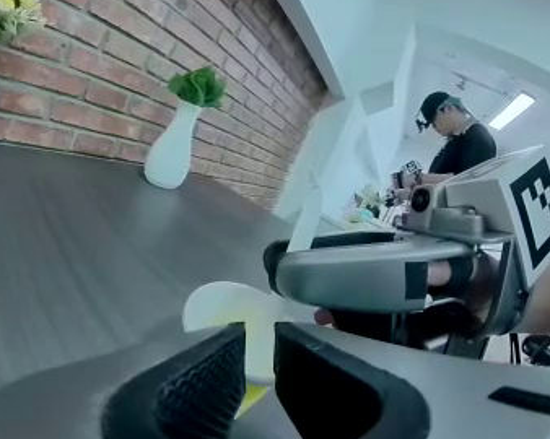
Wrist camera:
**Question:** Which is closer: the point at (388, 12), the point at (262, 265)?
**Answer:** the point at (262, 265)

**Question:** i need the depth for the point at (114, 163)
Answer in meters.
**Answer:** 0.536 m

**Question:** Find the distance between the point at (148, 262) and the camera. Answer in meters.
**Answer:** 0.271 m

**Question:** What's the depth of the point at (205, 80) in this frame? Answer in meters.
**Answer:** 0.462 m

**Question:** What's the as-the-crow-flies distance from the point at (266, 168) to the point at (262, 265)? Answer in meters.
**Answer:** 0.903 m

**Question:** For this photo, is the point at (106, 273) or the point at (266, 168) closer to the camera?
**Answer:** the point at (106, 273)

